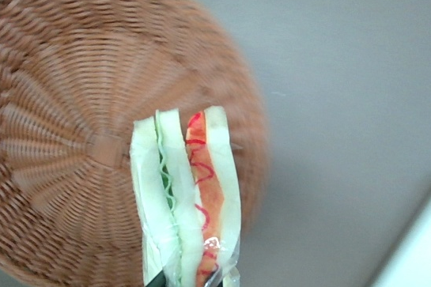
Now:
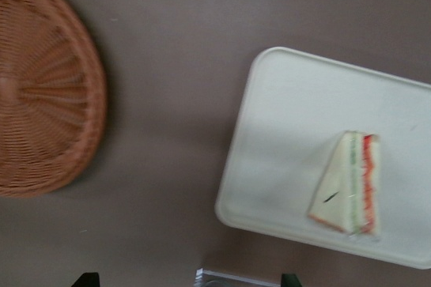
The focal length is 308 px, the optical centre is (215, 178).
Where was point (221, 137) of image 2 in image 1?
[366, 260]
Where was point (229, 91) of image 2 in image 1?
[396, 208]
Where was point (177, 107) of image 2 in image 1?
[324, 213]
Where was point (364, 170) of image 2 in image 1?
out of view
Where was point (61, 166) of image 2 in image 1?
hidden
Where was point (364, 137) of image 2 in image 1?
out of view
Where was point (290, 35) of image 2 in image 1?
out of view
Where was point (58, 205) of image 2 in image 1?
out of view
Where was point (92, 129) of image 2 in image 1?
hidden
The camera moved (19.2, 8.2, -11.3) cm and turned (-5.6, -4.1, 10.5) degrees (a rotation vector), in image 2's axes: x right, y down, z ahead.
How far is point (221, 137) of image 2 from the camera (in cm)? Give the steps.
In image 1: (366, 260)
Lens distortion: small
Without the rotation = (366, 260) rotated by (5.6, 4.1, -10.5) degrees = (402, 200)
Shift in x = 402 - 221 = 181 px
Pixels from centre = 402 - 215 = 187 px
Depth = (focal length × move right - pixels from centre × move ahead) / shift = (308 × 19.2 - 187 × (-11.3)) / 181 = (5913.6 - (-2113.1)) / 181 = 8026.7 / 181 = 44.3 cm
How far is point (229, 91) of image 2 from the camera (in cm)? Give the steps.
In image 1: (396, 208)
Lens distortion: small
Without the rotation = (396, 208) rotated by (5.6, 4.1, -10.5) degrees = (427, 142)
Shift in x = 427 - 229 = 198 px
Pixels from centre = 427 - 215 = 212 px
Depth = (focal length × move right - pixels from centre × move ahead) / shift = (308 × 19.2 - 212 × (-11.3)) / 198 = (5913.6 - (-2395.6)) / 198 = 8309.2 / 198 = 42.0 cm
